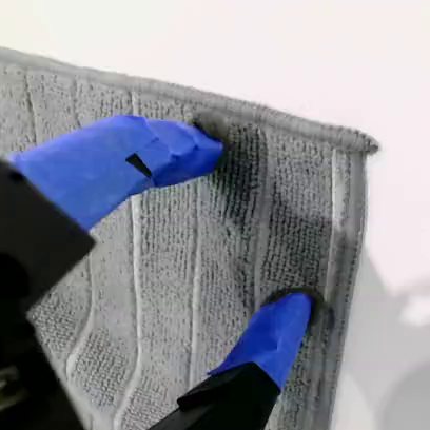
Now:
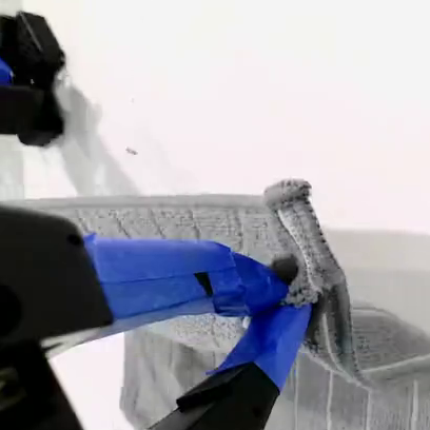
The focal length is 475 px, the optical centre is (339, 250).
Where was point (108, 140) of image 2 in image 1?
out of view
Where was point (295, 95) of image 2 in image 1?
out of view
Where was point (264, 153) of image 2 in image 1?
out of view
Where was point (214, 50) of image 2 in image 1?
out of view
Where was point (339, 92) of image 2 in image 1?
out of view
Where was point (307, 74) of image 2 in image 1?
out of view
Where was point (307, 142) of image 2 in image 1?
out of view
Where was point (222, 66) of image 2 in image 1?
out of view
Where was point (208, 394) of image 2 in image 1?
on the gripper
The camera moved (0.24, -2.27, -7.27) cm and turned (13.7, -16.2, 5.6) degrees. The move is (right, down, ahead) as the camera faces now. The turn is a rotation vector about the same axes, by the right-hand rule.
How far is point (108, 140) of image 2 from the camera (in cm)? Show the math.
Match in image 1: out of view, so can't triangulate
Estimated depth ≈ 40.3 cm
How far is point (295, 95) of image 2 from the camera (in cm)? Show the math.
Match in image 1: out of view, so can't triangulate
Estimated depth ≈ 25.8 cm
